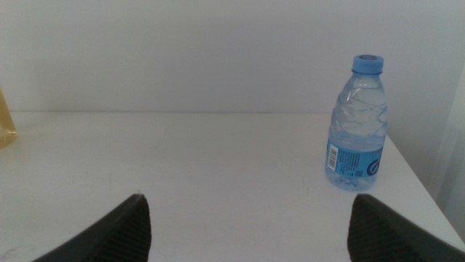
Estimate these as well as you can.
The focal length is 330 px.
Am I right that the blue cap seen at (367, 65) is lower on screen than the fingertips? no
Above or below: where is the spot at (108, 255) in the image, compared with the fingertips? below
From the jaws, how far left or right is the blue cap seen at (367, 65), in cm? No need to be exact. right by 14 centimetres
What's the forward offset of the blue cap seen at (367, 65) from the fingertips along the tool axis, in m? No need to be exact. about 0.26 metres
